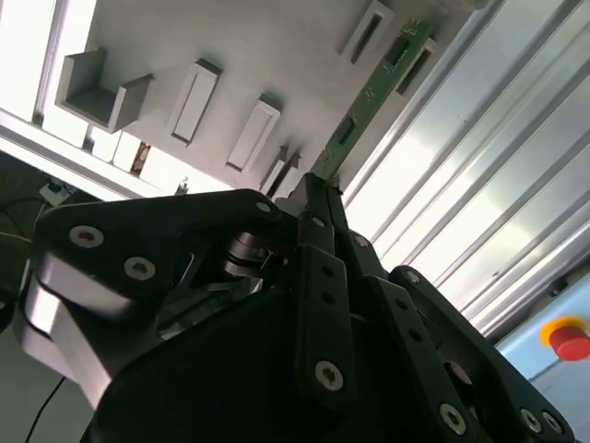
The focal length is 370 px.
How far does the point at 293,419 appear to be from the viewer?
2.45 inches

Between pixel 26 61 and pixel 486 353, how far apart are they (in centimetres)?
32.6

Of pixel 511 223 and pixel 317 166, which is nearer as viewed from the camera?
pixel 317 166

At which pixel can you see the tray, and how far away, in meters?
(268, 46), 0.236 meters

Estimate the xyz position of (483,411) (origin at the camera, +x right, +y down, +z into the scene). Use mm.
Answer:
(47, 48, 90)

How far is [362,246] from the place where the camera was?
0.130 m

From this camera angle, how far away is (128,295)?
0.067 m

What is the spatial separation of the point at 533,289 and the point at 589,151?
0.428 feet

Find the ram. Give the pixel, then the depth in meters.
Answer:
[367,100], 0.172 meters

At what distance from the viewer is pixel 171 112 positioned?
261mm

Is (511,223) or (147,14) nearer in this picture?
(147,14)

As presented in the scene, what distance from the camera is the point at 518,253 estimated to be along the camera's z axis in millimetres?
315

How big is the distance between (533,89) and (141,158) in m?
0.293

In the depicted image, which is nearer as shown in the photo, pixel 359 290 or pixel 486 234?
pixel 359 290

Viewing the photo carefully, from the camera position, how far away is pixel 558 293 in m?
0.307

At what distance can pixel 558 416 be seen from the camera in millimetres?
87

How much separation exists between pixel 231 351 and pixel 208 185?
0.792ft

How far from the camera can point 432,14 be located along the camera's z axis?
0.223 m

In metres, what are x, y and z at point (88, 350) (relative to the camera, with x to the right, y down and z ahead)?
(-0.038, 0.024, 0.067)
